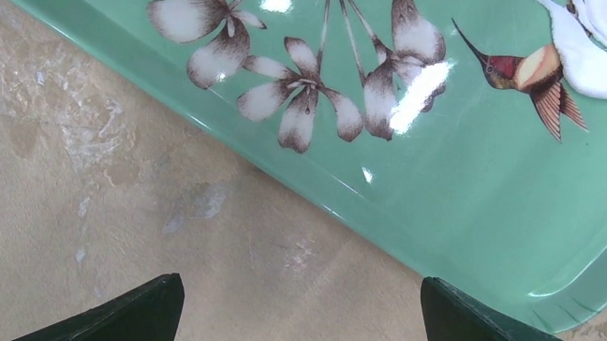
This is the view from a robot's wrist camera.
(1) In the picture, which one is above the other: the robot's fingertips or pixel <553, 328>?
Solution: the robot's fingertips
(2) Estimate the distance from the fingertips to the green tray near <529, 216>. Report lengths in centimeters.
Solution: 13
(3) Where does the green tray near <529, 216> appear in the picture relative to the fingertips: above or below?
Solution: above
